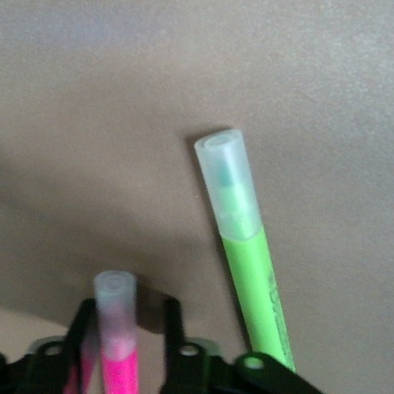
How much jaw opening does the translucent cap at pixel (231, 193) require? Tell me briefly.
Close to 15 mm.
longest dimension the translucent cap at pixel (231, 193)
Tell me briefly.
around 38 mm
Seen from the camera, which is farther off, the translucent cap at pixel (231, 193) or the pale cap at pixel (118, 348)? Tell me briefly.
The pale cap.
